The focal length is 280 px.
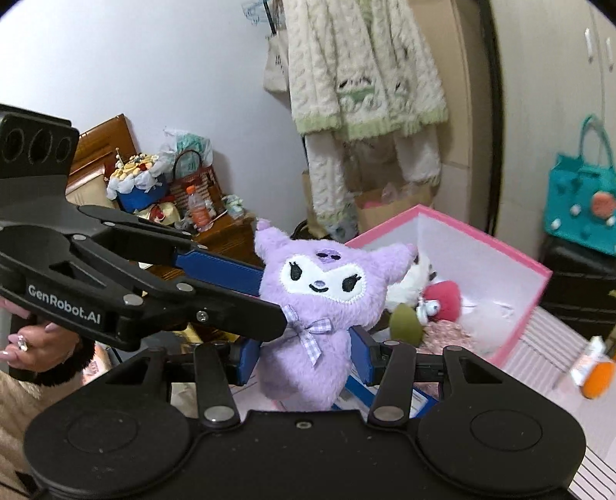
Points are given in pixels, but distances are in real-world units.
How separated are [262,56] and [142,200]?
88.2cm

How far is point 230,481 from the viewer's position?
37 millimetres

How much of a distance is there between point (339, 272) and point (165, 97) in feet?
4.150

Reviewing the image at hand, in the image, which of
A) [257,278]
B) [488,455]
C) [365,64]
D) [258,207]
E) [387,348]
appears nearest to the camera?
[488,455]

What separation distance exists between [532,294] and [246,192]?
1343 mm

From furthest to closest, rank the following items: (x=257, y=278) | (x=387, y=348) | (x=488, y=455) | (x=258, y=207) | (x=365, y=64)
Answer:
1. (x=258, y=207)
2. (x=365, y=64)
3. (x=257, y=278)
4. (x=387, y=348)
5. (x=488, y=455)

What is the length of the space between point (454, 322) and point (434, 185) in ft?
3.239

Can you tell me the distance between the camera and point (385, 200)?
112.3 cm

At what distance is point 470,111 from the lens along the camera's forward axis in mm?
822

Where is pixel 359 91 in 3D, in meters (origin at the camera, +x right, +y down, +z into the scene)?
(0.166, -0.518, 0.724)

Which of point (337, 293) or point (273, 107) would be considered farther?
point (273, 107)

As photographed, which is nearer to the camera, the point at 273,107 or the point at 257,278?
the point at 257,278

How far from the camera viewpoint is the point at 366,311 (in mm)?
153

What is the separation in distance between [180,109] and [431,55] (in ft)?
3.400

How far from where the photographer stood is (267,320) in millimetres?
124

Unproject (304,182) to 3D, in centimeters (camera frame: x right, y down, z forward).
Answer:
(0.8, -43.4, 143.0)

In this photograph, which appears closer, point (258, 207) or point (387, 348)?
point (387, 348)

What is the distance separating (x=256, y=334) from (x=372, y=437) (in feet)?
0.271

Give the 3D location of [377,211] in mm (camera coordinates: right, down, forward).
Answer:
(275, -204, 1026)

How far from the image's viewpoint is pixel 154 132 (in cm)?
102.8

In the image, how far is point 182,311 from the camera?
0.332ft

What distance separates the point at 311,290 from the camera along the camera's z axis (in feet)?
0.515

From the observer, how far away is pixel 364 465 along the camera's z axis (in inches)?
1.60
